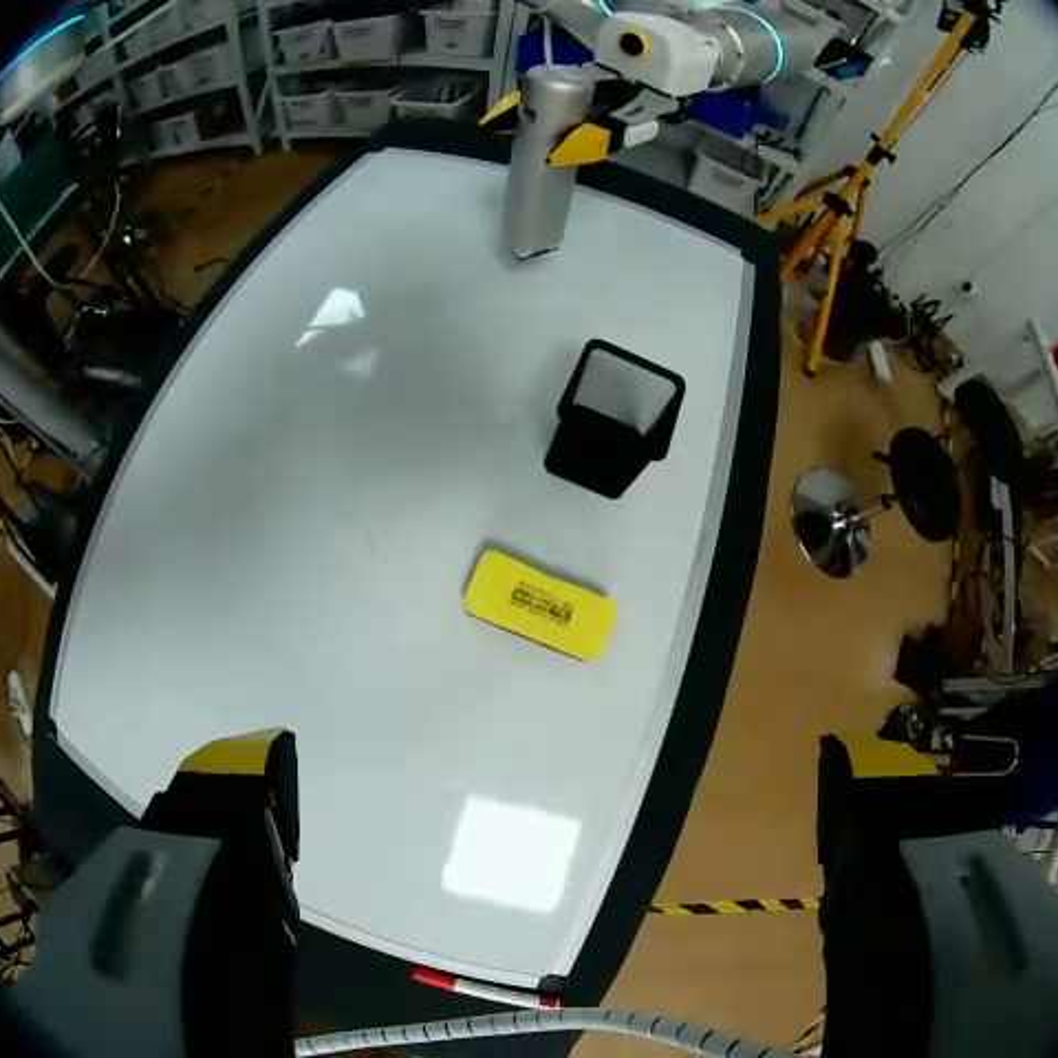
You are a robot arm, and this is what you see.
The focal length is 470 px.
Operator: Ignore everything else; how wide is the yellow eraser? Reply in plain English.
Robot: I'd put it at 4.8 cm.
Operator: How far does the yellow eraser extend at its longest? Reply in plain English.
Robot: About 11.0 cm, I think.
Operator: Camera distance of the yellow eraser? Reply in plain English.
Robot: Roughly 33.3 cm from the viewpoint.
